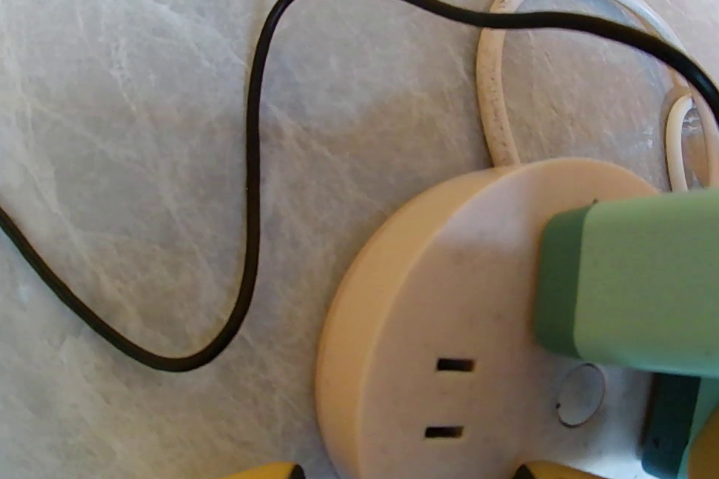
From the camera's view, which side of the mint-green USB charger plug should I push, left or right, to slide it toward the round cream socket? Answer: Right.
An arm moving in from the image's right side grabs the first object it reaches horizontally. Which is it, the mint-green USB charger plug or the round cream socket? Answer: The mint-green USB charger plug.
